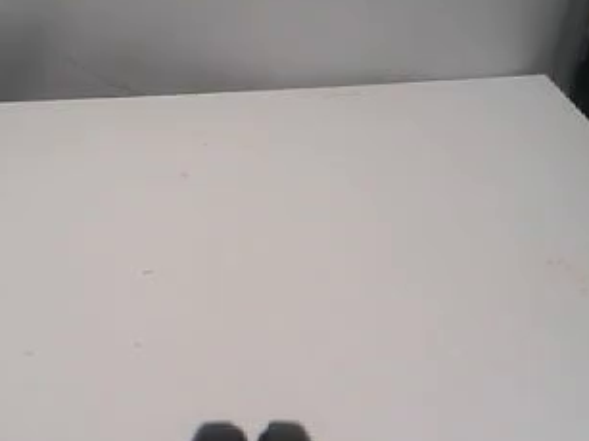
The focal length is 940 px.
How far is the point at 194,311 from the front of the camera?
45.6 cm

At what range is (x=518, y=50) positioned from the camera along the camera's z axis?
2.517 ft

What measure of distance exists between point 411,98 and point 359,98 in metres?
0.037

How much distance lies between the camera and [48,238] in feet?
1.683

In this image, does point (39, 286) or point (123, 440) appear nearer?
point (123, 440)

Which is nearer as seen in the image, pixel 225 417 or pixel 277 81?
pixel 225 417

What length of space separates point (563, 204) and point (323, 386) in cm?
21.8

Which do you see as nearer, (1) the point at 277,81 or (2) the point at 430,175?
(2) the point at 430,175

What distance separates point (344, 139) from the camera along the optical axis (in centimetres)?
63.0

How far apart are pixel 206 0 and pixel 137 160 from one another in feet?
0.586

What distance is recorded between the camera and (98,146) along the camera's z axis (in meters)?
0.613

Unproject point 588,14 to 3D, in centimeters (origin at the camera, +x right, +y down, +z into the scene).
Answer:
(22.7, -15.9, 76.5)

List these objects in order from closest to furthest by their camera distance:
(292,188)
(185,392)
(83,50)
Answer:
(185,392) < (292,188) < (83,50)

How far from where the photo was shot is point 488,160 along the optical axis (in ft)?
1.988

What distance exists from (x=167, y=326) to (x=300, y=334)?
2.48 inches

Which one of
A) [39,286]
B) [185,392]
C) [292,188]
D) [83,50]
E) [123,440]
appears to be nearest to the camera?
[123,440]

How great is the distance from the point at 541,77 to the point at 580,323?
311 millimetres

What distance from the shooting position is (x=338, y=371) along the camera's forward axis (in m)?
0.420

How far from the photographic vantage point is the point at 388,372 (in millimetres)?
420

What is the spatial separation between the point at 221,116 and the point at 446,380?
30.4cm

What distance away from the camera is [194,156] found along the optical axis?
23.79 inches

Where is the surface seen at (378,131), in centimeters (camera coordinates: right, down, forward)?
(5.6, -5.9, 64.0)

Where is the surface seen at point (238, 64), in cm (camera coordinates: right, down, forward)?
(-4.4, -12.2, 74.6)
